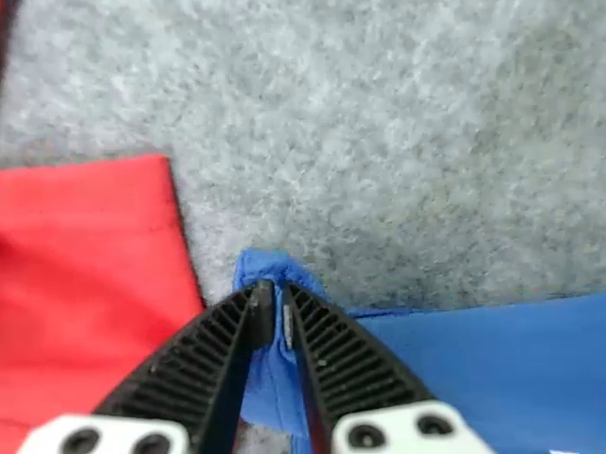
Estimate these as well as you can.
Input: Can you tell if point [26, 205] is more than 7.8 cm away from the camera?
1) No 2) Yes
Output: 2) Yes
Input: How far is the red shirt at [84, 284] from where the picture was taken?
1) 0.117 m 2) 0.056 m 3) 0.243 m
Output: 1) 0.117 m
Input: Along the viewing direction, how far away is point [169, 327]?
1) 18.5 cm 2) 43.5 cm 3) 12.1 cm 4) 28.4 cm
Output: 3) 12.1 cm
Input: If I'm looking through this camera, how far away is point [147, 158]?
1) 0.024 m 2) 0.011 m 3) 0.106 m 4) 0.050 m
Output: 3) 0.106 m
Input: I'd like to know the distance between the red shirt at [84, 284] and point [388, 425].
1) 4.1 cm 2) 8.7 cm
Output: 2) 8.7 cm
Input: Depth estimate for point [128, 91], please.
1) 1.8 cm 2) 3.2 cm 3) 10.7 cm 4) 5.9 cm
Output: 3) 10.7 cm
